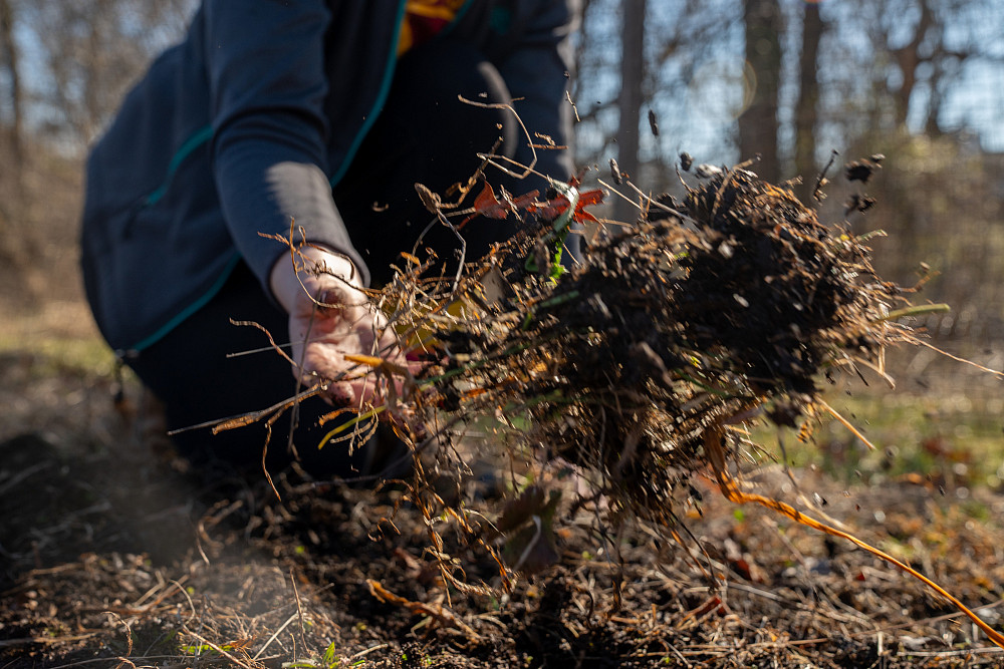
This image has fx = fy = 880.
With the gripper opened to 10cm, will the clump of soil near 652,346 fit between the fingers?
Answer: Nope.
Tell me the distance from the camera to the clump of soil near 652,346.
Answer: I'd say 58.0cm.
